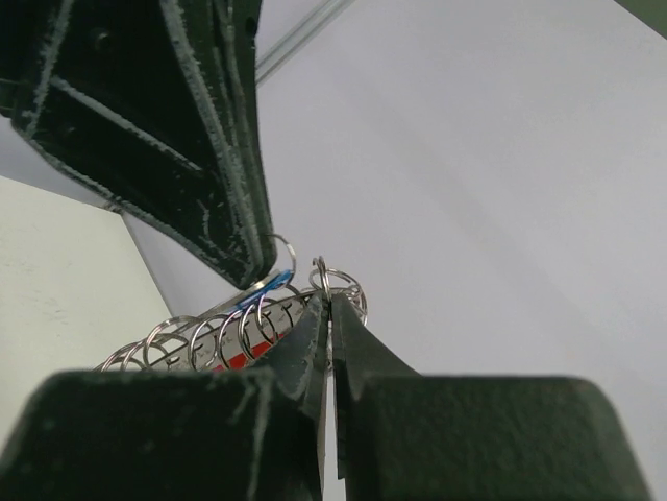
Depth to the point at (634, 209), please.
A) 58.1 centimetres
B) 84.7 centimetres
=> A
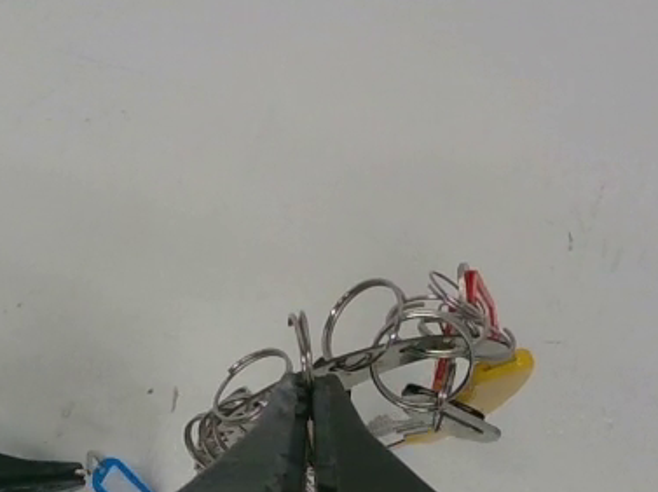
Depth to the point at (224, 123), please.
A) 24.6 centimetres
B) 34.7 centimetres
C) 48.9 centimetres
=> C
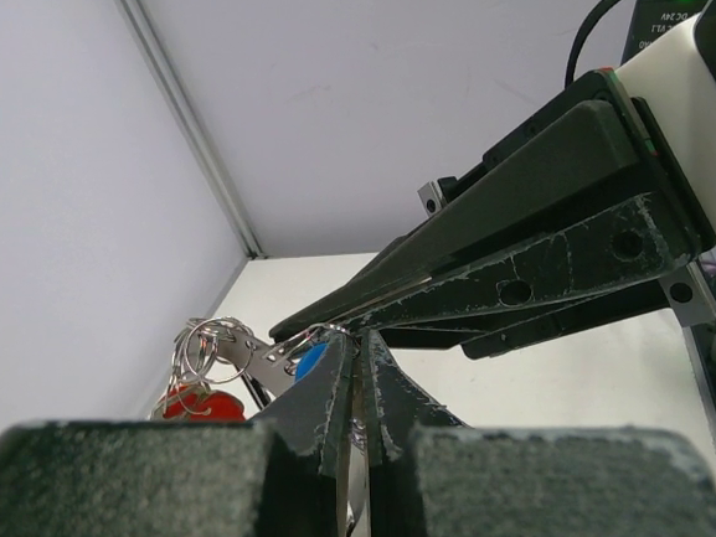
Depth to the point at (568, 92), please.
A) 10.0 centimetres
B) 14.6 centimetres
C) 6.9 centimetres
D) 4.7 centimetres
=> B
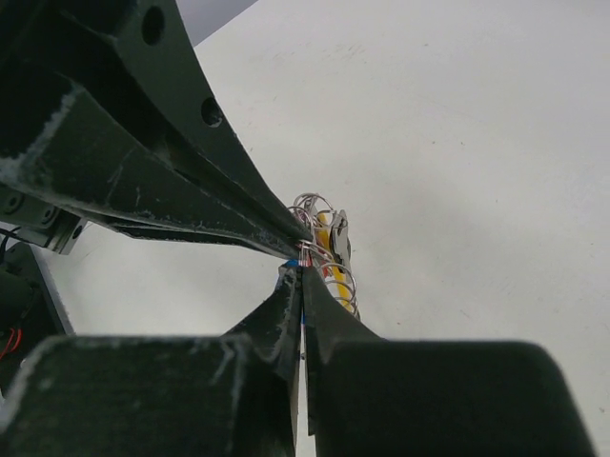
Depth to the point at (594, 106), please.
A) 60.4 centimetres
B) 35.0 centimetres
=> B
